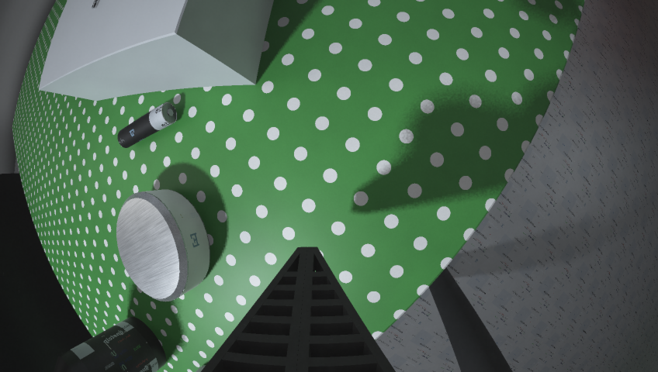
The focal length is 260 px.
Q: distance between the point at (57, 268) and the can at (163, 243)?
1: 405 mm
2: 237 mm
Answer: 1
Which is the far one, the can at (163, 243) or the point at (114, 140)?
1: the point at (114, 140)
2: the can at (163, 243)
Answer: 1
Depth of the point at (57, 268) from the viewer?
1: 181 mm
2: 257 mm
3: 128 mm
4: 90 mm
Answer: 2
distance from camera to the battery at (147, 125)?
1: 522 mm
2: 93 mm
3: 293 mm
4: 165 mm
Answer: 4
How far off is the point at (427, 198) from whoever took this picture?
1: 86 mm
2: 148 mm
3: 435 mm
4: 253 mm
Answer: 2
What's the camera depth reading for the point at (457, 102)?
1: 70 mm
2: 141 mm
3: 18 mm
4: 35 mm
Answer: 2
